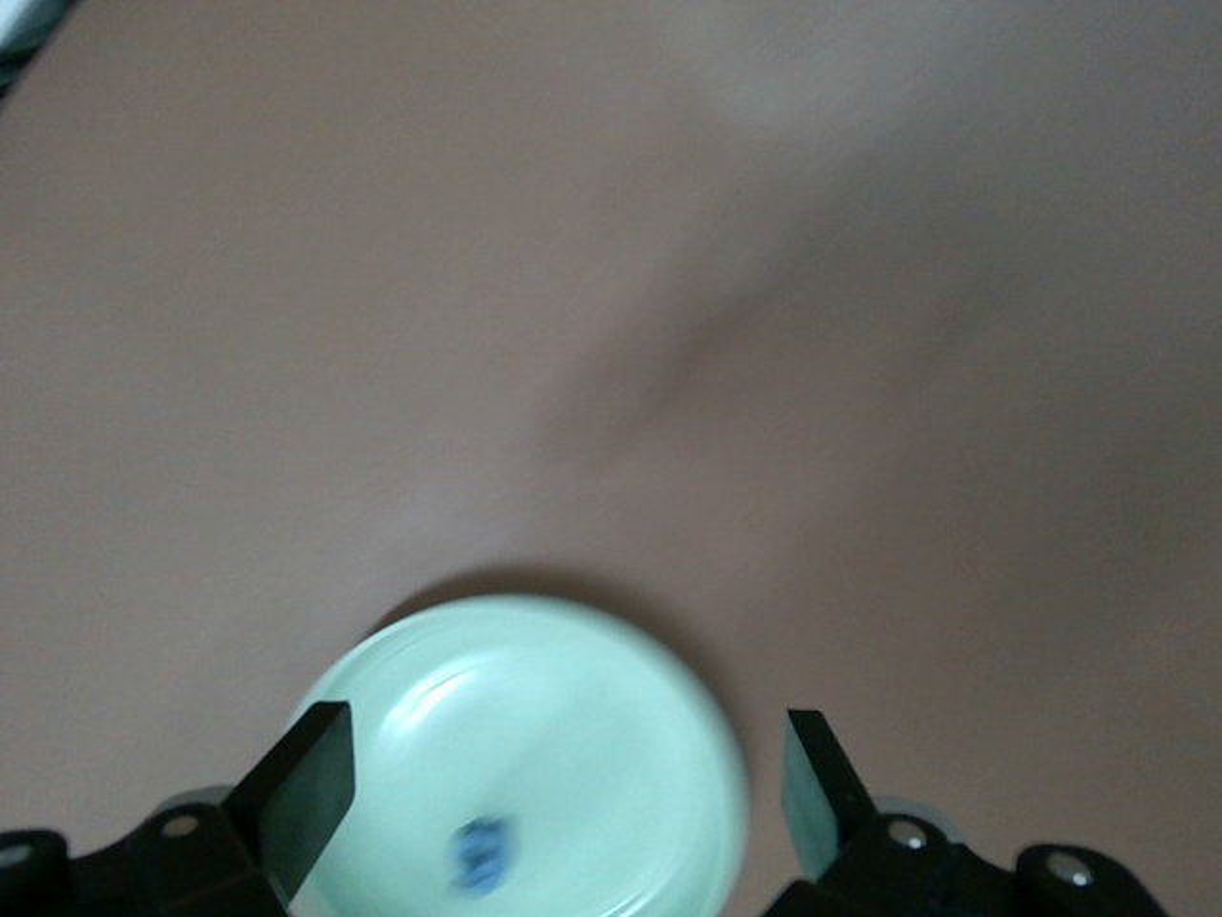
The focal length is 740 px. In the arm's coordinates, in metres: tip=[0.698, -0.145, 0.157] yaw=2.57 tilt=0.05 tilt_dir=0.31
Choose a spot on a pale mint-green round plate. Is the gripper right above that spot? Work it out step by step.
Pale mint-green round plate: pixel (548, 772)
Going straight down, the gripper lands at: (604, 563)
Gap right in the picture ≈ -0.028 m
Gap up in the picture ≈ -0.097 m
Picture right, in the arm's axes = (cos(yaw), sin(yaw)) = (cos(2.57), sin(2.57)) = (-0.841, 0.541)
Picture up, in the arm's axes = (-sin(yaw), cos(yaw)) = (-0.541, -0.841)
Move = gap right · picture right + gap up · picture up = -0.028 · (-0.841, 0.541) + (-0.097) · (-0.541, -0.841) = (0.076, 0.066) m
New position = tip + move = (0.698, -0.145) + (0.076, 0.066) = (0.774, -0.079) m
Length of the move = √(0.076² + 0.066²) = 0.101 m
Lined up (within 0.02 m)? 0.101 ≥ 0.02, so no
